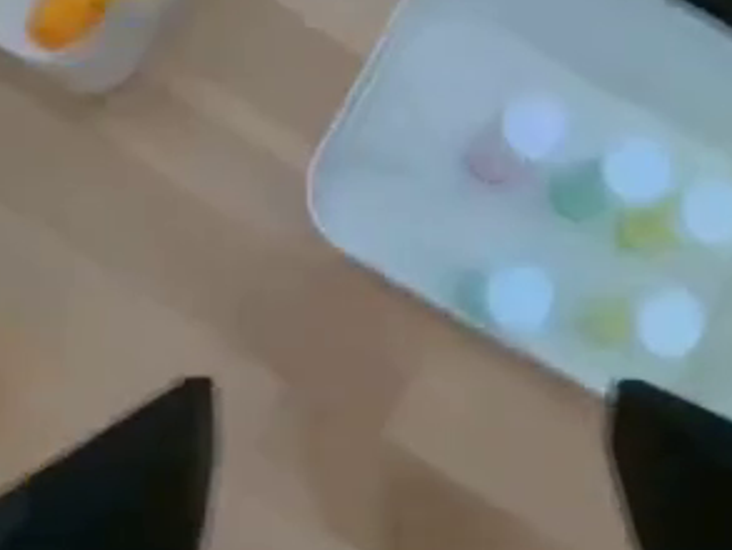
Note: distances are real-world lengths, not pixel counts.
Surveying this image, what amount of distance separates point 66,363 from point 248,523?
0.345ft

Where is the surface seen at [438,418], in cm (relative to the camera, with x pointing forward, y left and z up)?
(35.9, -3.2, -6.4)

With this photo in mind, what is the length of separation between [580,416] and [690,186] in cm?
11.6

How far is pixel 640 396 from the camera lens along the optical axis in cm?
9.7

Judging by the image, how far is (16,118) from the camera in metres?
0.349

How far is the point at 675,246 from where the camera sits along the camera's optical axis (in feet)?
1.179

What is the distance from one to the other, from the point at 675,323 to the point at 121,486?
265 millimetres

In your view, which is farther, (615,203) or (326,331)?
(326,331)

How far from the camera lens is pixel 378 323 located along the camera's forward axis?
359 mm

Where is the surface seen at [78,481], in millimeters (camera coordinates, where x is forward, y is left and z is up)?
(75, 27, -19)

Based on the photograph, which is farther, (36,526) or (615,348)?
(615,348)

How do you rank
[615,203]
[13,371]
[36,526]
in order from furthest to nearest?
[13,371], [615,203], [36,526]

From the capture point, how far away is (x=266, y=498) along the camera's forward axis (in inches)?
13.79

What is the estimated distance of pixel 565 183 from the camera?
1.165 feet

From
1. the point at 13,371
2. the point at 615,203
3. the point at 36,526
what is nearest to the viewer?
the point at 36,526

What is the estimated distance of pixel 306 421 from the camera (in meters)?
0.354

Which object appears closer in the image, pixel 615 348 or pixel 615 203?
pixel 615 203

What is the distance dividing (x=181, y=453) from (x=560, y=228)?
29.9cm

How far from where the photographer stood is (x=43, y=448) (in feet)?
1.125

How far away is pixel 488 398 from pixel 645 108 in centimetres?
14.4

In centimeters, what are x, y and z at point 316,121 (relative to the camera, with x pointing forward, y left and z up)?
(36.1, 2.3, 6.9)

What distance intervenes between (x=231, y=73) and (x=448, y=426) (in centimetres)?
18.4

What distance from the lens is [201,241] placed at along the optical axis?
354 millimetres
